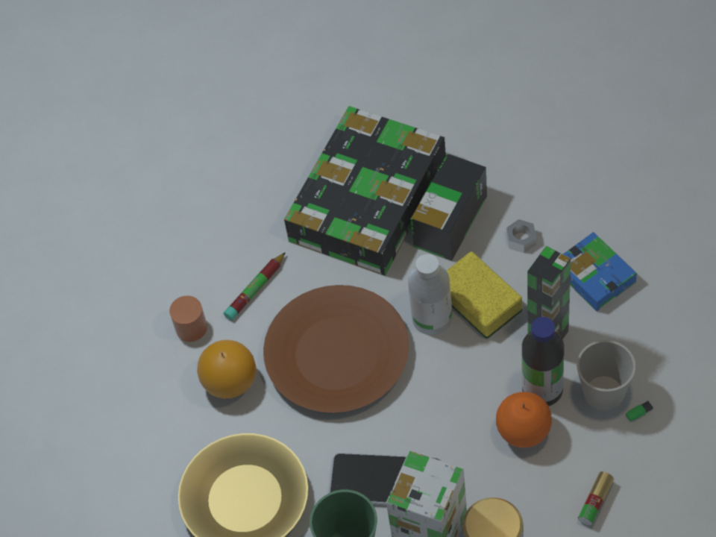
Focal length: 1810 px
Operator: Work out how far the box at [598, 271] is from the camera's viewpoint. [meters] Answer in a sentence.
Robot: I'd say 2.48 m.
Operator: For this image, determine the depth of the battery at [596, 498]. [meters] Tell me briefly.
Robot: Close to 2.31 m.
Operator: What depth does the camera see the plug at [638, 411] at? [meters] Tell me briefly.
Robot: About 2.38 m.
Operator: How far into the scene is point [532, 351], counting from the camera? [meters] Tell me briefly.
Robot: Around 2.31 m.
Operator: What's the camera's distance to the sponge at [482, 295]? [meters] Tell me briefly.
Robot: Approximately 2.46 m.
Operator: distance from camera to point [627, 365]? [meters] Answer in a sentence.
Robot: The depth is 2.37 m.
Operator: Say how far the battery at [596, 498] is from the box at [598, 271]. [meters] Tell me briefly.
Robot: Roughly 0.34 m in a straight line.
